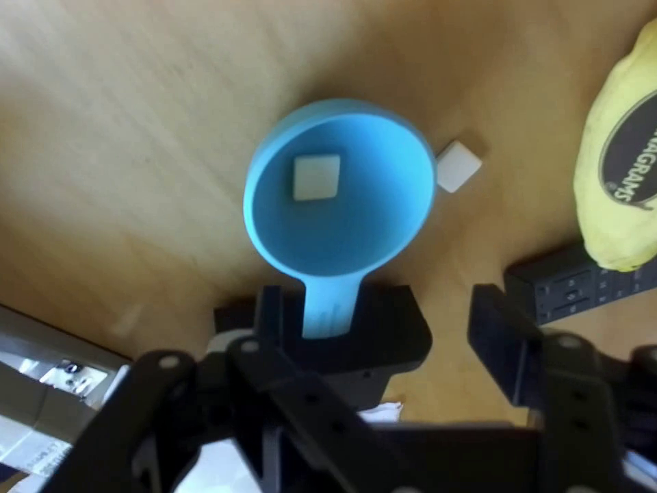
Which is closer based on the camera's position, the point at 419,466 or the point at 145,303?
the point at 419,466

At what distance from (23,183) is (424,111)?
0.155m

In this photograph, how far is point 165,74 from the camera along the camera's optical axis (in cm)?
16.7

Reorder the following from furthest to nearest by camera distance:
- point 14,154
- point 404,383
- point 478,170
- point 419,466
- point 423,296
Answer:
point 404,383, point 423,296, point 478,170, point 14,154, point 419,466

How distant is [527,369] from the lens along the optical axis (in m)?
0.131

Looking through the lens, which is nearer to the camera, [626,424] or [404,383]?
[626,424]

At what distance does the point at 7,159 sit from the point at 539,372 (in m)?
0.180

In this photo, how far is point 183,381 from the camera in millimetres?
105

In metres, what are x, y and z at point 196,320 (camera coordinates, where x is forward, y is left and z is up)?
(0.247, 0.066, -0.037)

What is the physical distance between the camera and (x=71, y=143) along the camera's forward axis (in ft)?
0.570

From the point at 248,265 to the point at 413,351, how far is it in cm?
8.5

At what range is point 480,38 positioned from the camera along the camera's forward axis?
187 mm

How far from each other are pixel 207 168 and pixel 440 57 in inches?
3.78

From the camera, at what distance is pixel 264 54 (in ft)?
0.561

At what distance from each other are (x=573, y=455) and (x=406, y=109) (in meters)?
0.146

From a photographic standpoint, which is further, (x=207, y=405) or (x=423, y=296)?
(x=423, y=296)

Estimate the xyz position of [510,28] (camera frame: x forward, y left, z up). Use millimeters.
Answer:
(187, -65, 79)

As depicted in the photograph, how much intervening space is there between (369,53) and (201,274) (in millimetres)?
120

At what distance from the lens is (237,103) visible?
0.180m

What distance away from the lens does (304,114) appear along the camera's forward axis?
0.535ft

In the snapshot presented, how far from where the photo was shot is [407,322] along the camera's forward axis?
24.0 centimetres

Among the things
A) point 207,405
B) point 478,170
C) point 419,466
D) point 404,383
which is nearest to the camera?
point 419,466

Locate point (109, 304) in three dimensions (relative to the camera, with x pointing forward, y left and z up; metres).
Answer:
(0.228, 0.102, -0.027)
